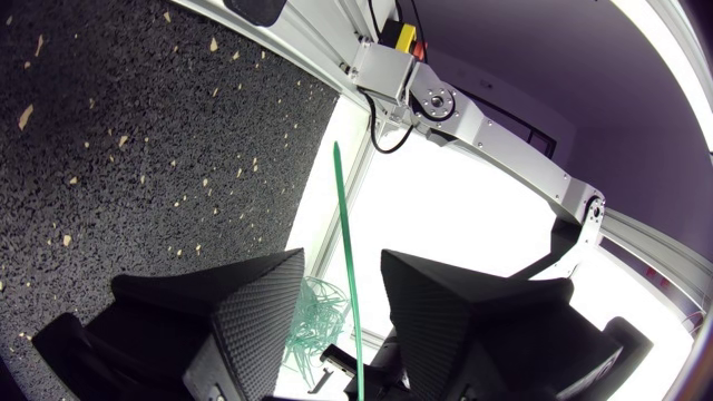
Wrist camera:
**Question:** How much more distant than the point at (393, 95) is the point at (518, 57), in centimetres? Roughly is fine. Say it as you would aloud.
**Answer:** One hundred thirty-three centimetres

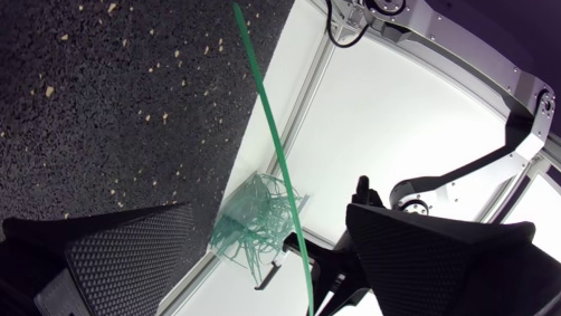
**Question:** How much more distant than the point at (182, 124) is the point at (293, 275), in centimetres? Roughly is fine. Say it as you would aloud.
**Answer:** Fifty-four centimetres

